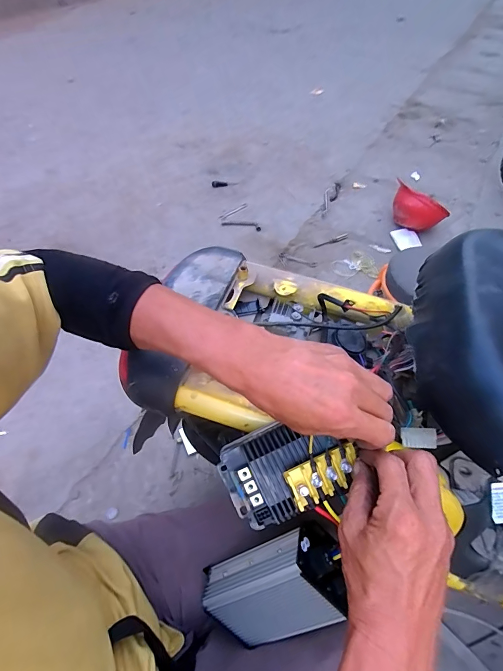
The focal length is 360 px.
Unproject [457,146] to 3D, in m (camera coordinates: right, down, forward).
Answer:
(1.130, -1.040, 2.023)

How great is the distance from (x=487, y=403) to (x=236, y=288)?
338 millimetres

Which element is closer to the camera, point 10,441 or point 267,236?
point 10,441

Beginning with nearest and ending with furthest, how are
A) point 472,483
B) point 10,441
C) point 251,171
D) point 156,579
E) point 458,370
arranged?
1. point 458,370
2. point 472,483
3. point 156,579
4. point 10,441
5. point 251,171

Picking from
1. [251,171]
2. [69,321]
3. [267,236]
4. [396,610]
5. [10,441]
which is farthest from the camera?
[251,171]

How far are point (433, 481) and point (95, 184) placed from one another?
1.68 metres

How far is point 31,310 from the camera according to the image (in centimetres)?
31.9

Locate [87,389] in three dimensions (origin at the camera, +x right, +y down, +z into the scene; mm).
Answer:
(-468, 152, 1029)

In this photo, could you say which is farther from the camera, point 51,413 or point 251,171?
point 251,171

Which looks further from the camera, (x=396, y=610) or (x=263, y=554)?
(x=263, y=554)

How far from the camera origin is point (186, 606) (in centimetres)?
46.9

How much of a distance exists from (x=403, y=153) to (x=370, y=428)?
6.889 feet

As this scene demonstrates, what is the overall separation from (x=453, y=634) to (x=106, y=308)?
91.9cm

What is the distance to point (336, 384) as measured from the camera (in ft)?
0.97

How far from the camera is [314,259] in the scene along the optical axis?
1468 millimetres

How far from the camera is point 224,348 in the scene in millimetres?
317

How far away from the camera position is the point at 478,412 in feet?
0.99

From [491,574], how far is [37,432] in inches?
40.04

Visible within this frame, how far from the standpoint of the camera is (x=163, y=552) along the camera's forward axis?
49.4cm

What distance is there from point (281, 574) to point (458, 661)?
24.73 inches

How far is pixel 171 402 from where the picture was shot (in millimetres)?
429

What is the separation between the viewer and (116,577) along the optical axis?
17.67 inches

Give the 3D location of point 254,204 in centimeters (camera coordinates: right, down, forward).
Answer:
(1.2, -58.6, 162.7)
